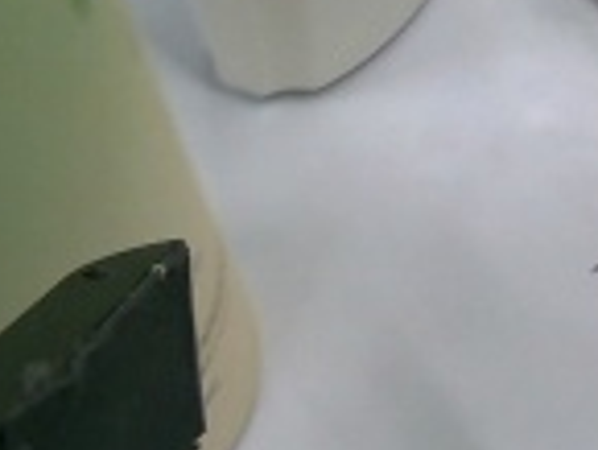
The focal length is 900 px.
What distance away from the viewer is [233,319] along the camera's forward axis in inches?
7.33

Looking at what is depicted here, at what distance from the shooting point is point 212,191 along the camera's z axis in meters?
0.24

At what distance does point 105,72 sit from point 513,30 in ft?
0.54

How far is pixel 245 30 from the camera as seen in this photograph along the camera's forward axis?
9.35 inches

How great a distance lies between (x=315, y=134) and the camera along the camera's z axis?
0.25m

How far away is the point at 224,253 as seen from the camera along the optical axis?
0.18 m

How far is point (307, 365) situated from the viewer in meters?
0.21

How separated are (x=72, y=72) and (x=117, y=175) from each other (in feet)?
0.06

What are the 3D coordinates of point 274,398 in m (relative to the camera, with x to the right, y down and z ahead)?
(-0.005, 0.039, 0.206)

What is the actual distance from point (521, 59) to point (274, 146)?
0.07 m

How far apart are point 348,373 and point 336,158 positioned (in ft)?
0.20

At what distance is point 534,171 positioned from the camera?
0.748ft

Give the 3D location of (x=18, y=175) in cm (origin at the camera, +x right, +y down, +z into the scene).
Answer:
(-3.2, -0.6, 11.4)

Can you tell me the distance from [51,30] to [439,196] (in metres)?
0.14

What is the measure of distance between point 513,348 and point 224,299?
0.07 meters

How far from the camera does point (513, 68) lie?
9.81 inches

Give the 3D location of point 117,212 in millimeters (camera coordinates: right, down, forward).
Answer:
(-24, -2, 133)

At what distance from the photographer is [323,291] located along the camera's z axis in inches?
8.62
